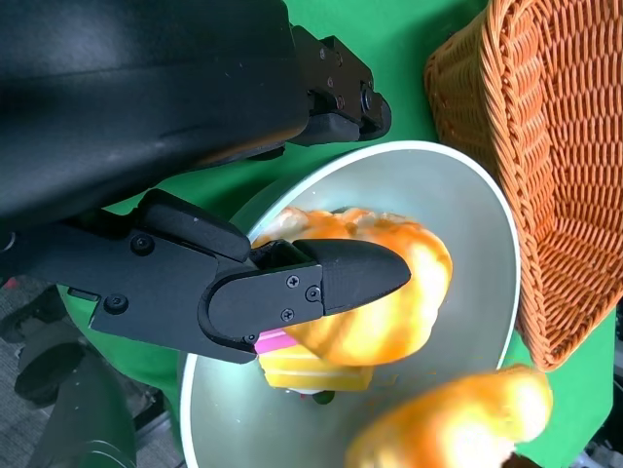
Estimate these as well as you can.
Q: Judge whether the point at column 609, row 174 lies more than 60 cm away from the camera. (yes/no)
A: no
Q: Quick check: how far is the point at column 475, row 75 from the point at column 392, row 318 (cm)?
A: around 14.2 cm
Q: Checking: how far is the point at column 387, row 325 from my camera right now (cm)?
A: around 16.7 cm
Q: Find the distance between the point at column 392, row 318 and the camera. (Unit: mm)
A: around 167 mm
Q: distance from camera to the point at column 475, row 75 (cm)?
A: around 20.9 cm
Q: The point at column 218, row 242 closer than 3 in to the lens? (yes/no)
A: no
